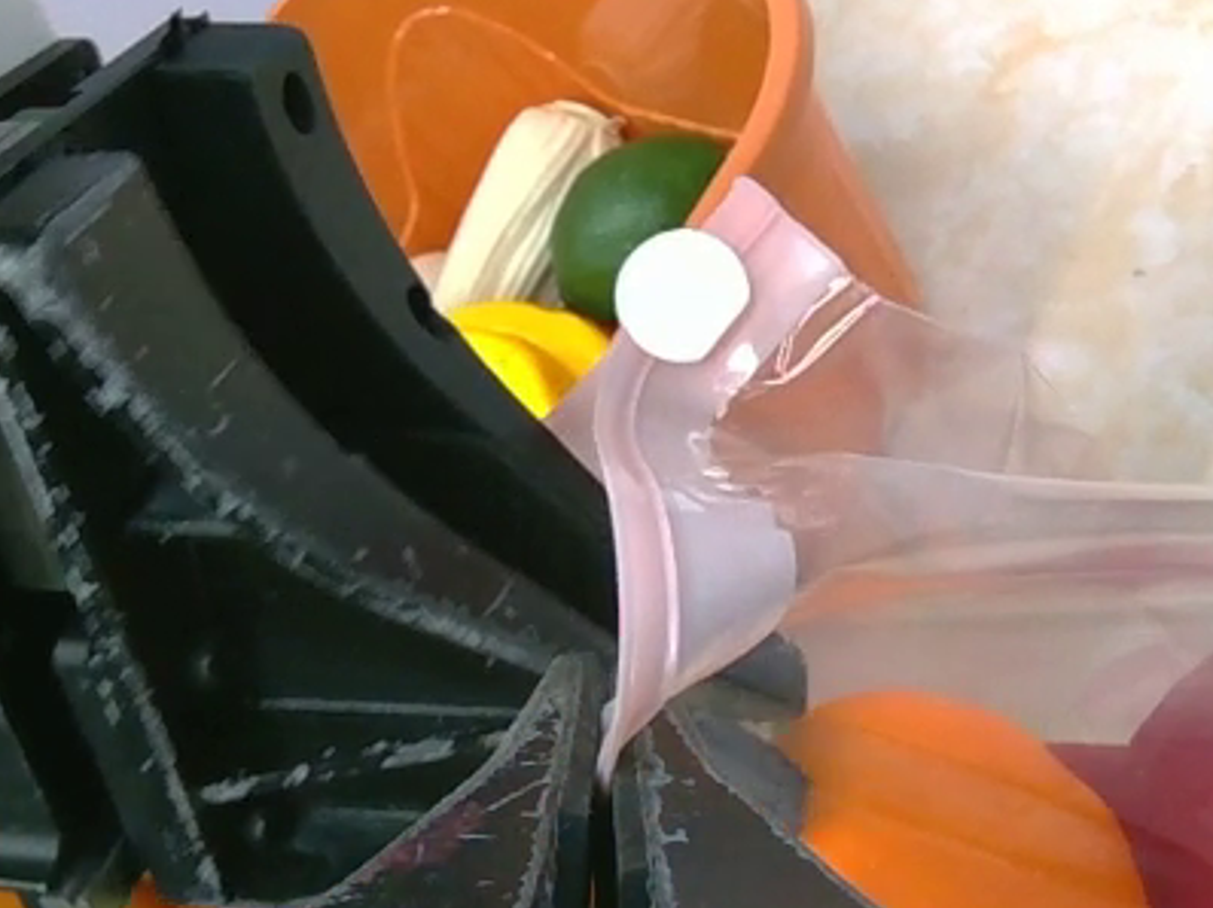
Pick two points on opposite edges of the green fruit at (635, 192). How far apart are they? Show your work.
Actual size: about 7.6 cm
Endpoints: (562, 294), (678, 134)
Size in the image = sqrt((678 - 562)^2 + (294 - 134)^2) = 198 px
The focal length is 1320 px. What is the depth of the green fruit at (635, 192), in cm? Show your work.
Distance from the camera = focal length * actual size / size in the image = 1320 * 7.6 / 198 = 50.7 cm
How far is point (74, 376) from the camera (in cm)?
12.4
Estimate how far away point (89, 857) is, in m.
0.162
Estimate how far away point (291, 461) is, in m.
0.144
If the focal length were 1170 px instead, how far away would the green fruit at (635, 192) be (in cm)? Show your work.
Distance from the camera = focal length * actual size / size in the image = 1170 * 7.6 / 198 = 44.9 cm
